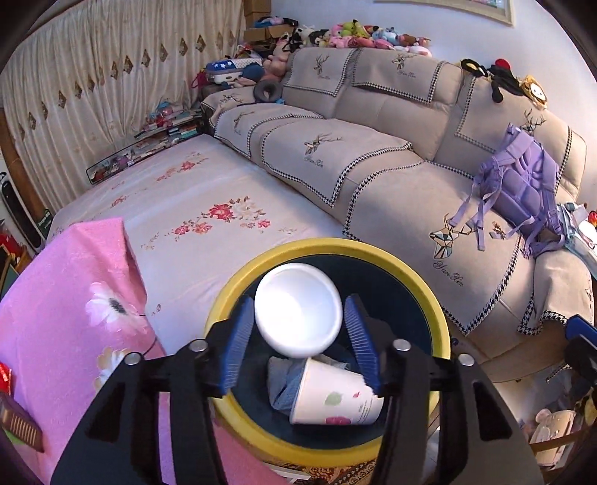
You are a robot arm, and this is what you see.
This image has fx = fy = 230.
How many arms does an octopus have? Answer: An octopus has eight arms.
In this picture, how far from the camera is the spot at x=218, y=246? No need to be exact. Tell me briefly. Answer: The spot at x=218, y=246 sits 88 cm from the camera.
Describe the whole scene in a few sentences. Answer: A gripper is positioned over a round container with a yellow rim in what looks like a living room. Behind it are a table with a floral cover and a long sofa with deer-patterned covers, with soft toys lined up along the back. Patterned curtains hang on the left, and a pink cloth with flowers lies in the foreground.
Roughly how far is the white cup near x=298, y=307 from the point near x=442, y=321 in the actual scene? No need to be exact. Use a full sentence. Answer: As the crow flies, the white cup near x=298, y=307 to the point near x=442, y=321 is 14 cm.
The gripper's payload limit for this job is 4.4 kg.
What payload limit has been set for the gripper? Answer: The gripper's payload limit is 4.4 kg.
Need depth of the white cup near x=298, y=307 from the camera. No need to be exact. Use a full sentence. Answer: Relative to the camera, the white cup near x=298, y=307 sits at a depth of 20 cm.
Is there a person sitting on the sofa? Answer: No, nobody is sitting there.
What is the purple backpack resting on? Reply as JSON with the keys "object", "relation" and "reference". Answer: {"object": "purple backpack", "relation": "on", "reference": "sofa"}
